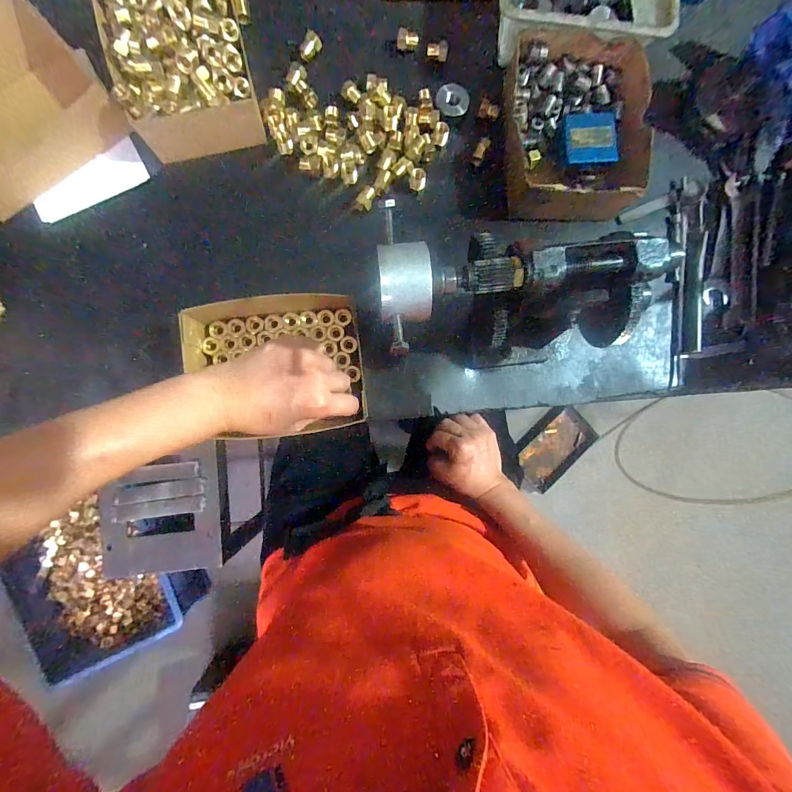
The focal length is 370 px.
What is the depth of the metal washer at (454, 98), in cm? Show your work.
Edges: (434, 100), (469, 100)
Physical size ≈ 3.8 cm
Size in the image = 469 - 434 = 35 px
Distance = focal length · physical size / size in the image = 370 · 3.8 / 35 = 40.2 cm
